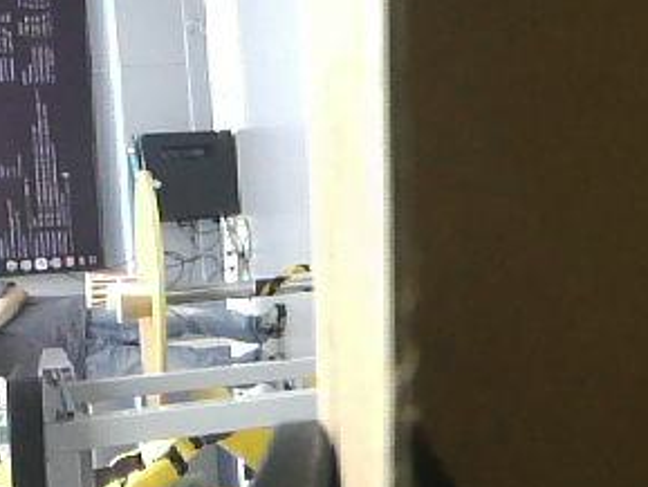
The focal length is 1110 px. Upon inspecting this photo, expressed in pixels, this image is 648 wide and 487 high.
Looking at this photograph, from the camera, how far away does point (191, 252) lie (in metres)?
5.429

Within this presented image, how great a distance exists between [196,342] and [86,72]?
1.470 metres

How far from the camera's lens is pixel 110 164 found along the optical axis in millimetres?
5356

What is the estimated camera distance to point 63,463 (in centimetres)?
177.5

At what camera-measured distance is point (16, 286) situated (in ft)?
17.189

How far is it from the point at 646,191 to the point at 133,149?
5385 mm

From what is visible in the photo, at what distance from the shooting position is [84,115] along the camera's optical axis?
531.2 centimetres

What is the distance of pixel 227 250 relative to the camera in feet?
17.876

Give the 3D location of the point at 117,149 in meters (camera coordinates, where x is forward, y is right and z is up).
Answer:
(5.357, -0.996, 0.457)

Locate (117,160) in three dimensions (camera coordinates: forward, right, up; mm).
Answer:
(5363, -996, 403)

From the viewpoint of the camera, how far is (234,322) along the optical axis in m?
4.848

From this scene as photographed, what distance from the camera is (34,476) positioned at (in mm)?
1748

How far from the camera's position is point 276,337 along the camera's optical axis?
16.051 feet

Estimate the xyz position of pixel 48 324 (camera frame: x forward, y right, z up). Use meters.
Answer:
(4.702, -1.159, -0.339)
